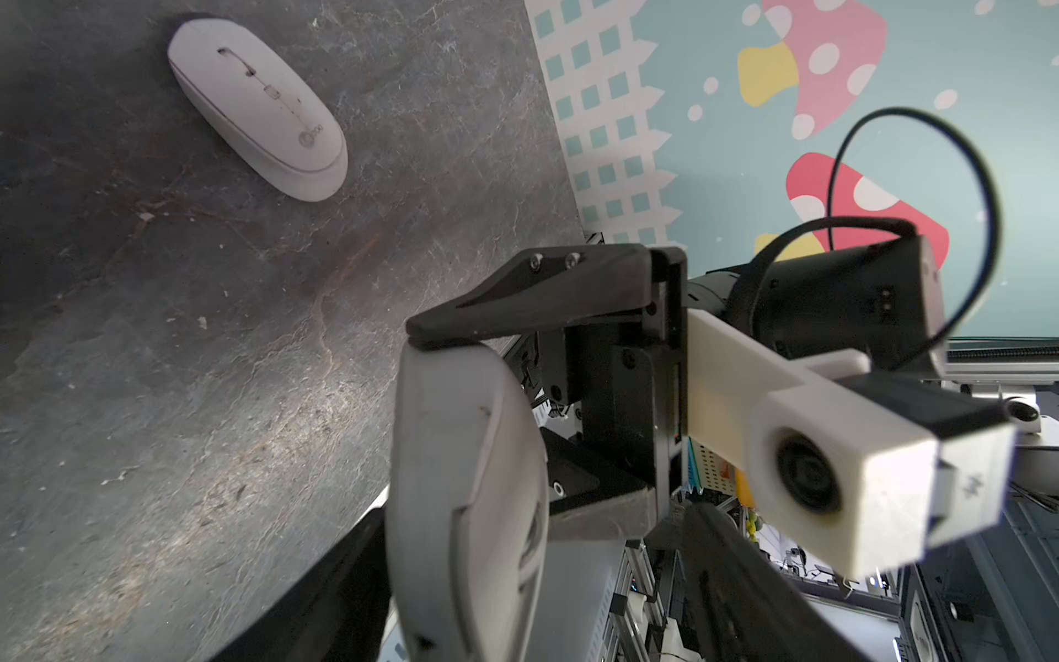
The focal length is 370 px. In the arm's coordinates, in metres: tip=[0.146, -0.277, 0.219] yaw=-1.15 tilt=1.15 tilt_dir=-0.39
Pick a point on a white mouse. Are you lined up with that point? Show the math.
White mouse: at (258, 109)
Going straight down, the gripper lands at: (212, 466)
Gap right in the image ≈ -0.015 m, after correcting for the viewing angle (in raw pixels, the point is right of the landing spot)
Gap up in the image ≈ 0.184 m
Image right, in the arm's axes = (cos(yaw), sin(yaw)) = (cos(-1.15), sin(-1.15)) = (0.408, -0.913)
Image up, in the arm's axes = (-sin(yaw), cos(yaw)) = (0.913, 0.408)
Move = gap right * image right + gap up * image up = -0.015 * (0.408, -0.913) + 0.184 * (0.913, 0.408) = (0.162, 0.089) m
Target = tip + move = (0.146, -0.277) + (0.162, 0.089) = (0.308, -0.188) m
Distance to move = sqrt(0.162^2 + 0.089^2) = 0.185 m
Lined up (within 0.02 m)? 0.185 >= 0.02, so no
